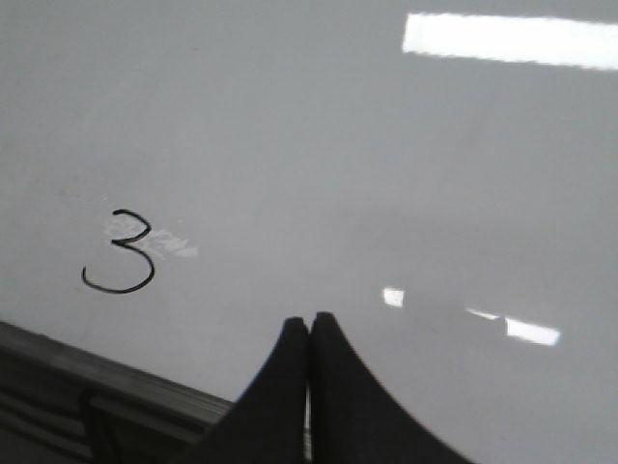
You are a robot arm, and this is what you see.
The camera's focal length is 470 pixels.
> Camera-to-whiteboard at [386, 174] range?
12.7 in
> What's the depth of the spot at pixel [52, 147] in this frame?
15.8 in
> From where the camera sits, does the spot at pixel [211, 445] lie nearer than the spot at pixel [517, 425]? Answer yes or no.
yes
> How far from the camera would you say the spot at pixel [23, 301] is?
15.6 in
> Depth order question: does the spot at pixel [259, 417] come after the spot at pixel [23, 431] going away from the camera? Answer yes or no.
no
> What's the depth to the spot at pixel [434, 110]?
12.5 in
